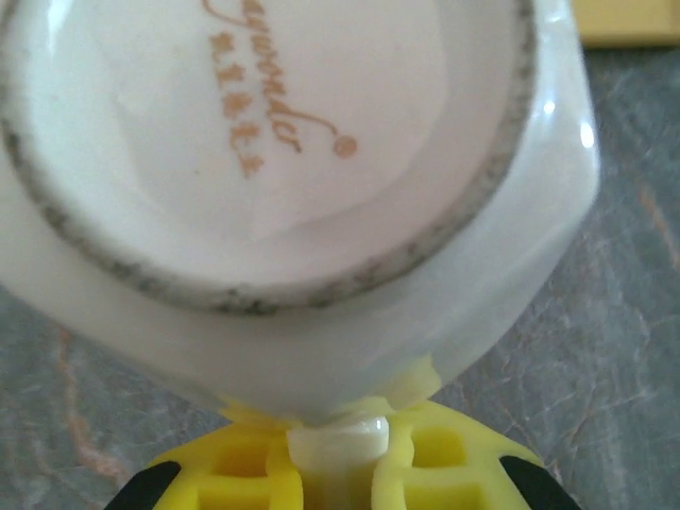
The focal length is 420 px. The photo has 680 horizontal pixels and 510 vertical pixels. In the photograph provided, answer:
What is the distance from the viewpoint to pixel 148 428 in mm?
172

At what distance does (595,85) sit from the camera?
19.9 cm

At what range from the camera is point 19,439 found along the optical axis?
17.3 centimetres

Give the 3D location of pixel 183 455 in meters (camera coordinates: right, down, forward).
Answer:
(-0.025, 0.033, 0.068)

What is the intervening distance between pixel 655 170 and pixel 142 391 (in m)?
0.247

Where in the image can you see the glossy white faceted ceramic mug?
[288,159]

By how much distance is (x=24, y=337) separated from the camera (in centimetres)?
18.3

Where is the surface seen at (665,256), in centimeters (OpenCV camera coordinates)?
(14.3, 0.0, 17.9)

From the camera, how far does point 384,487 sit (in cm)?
5.8

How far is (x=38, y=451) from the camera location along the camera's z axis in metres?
0.172

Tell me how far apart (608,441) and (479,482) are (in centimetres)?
14.2

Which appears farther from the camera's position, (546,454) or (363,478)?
(546,454)

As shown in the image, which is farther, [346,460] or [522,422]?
[522,422]

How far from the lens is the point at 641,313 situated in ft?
0.570

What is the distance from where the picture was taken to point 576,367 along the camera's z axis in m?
0.170

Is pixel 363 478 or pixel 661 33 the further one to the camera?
pixel 661 33

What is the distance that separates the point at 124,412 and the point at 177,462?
129 mm

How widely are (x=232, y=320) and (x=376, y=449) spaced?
0.114 feet
